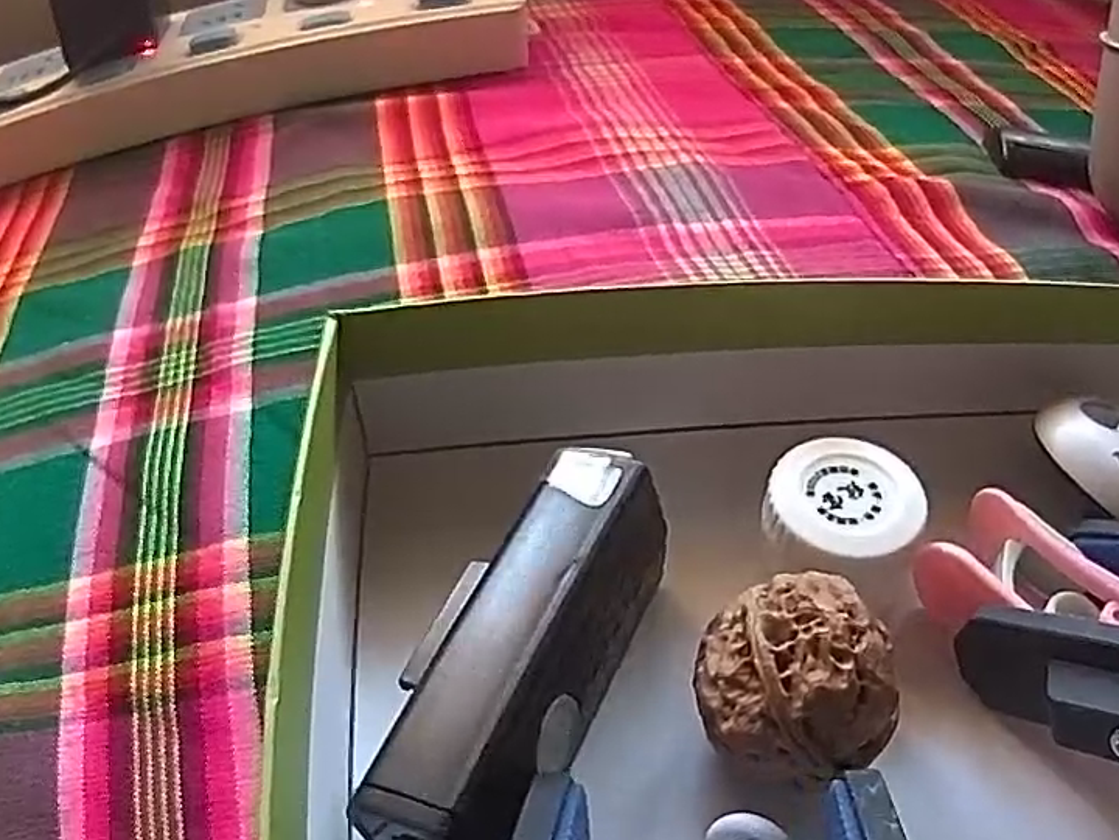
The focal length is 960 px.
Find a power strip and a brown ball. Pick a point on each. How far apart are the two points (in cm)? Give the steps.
Power strip: pixel (431, 22), depth ≈ 27.8 cm
Brown ball: pixel (793, 668), depth ≈ 12.6 cm
Gap in the image plane ≈ 22.1 cm
Depth gap = 27.8 - 12.6 = 15.2 cm
Total distance = √(gap in the image plane² + depth gap²) = √(22.1² + 15.2²) = 26.8 cm
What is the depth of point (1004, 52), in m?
0.365
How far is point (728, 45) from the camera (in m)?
0.334
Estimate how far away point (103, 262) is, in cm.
22.3
